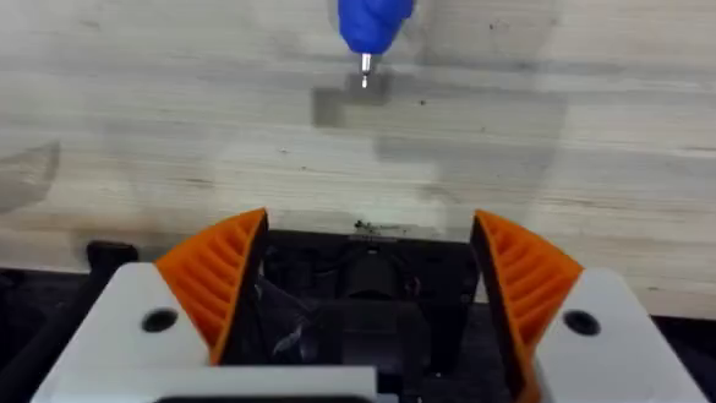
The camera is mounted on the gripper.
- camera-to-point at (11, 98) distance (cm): 35.9
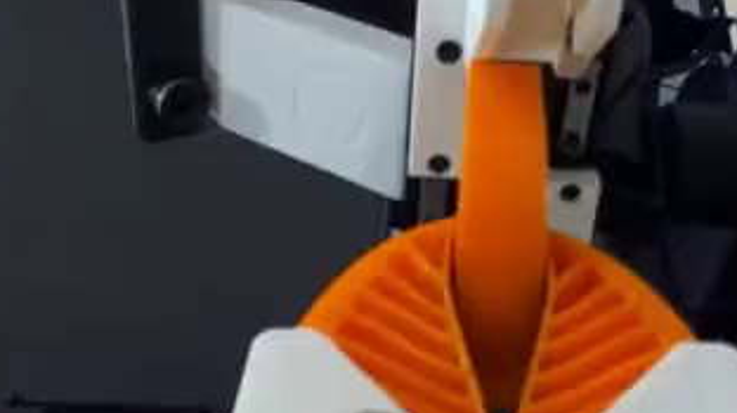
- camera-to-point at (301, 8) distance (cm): 32.4
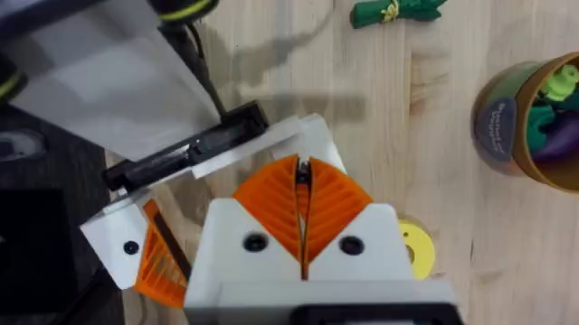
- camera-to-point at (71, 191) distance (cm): 121.6
